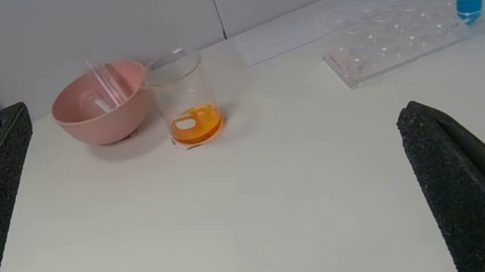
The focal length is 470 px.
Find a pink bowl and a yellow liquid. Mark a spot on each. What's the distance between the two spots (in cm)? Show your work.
Pink bowl: at (95, 126), depth ≈ 63.0 cm
Yellow liquid: at (195, 126), depth ≈ 60.2 cm
Difference across the image ≈ 13.3 cm
Depth difference = 63.0 − 60.2 = 2.8 cm
Straight-line distance = √(difference across the image² + depth difference²) = √(13.3² + 2.8²) = 13.6 cm
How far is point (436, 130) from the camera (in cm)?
10.4
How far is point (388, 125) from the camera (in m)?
0.52
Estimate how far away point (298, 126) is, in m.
0.57
